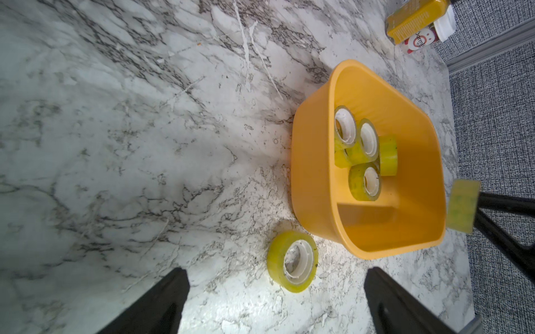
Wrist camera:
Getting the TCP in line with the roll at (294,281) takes 2 cm right and 7 cm down.
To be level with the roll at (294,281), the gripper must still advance 4 cm.
